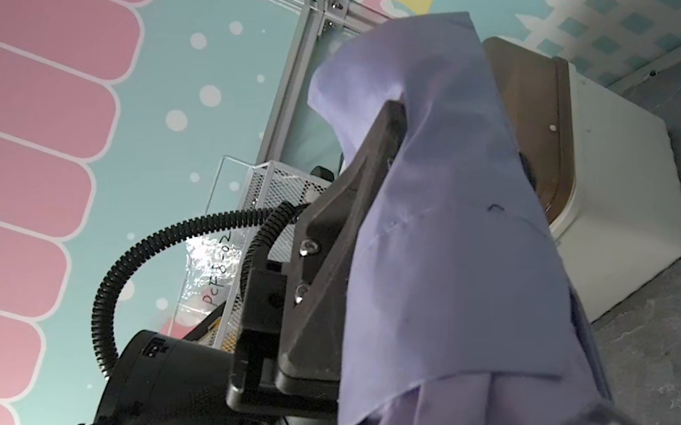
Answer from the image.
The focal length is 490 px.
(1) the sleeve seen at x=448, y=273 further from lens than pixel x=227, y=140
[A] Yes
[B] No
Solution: B
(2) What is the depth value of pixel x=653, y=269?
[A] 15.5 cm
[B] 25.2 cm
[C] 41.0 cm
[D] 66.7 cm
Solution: C
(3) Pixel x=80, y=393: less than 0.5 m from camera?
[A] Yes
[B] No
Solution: B
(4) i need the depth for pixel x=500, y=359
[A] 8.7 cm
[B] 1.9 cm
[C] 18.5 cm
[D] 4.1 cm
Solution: A
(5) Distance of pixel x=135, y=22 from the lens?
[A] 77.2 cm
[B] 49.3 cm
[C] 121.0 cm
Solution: A
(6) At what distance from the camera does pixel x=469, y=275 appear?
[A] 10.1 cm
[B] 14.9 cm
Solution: A
